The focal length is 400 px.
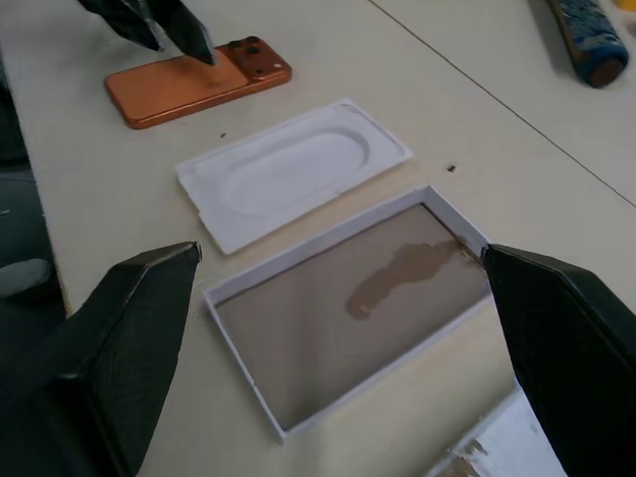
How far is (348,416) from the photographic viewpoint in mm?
224

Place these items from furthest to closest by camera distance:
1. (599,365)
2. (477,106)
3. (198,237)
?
(477,106)
(198,237)
(599,365)

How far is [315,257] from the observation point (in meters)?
0.286

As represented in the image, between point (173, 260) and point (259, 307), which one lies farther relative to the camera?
point (259, 307)

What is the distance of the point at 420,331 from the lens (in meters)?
0.255

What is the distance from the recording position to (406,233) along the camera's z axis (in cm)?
30.1

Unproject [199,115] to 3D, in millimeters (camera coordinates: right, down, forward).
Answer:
(-110, -114, 372)

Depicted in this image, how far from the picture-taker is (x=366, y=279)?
0.276 meters

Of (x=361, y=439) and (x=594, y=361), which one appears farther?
(x=361, y=439)

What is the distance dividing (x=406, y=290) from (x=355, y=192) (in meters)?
0.095

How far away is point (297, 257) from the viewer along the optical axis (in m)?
0.282

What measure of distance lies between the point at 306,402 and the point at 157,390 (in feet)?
0.549

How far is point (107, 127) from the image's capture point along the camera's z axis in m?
0.358

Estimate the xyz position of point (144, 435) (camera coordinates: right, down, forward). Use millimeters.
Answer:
(-30, 34, 68)

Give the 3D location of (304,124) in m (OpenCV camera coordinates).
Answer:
(-0.013, -0.105, 0.372)

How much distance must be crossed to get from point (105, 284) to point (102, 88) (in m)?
0.399

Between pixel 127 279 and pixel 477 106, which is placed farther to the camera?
pixel 477 106

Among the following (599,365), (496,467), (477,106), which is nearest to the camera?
(599,365)

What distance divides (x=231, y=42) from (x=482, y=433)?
40.9cm

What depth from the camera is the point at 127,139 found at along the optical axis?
35.1 centimetres

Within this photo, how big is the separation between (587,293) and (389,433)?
0.181m

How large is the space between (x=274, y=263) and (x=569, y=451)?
21.9cm

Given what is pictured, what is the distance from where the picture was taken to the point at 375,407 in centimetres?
22.7
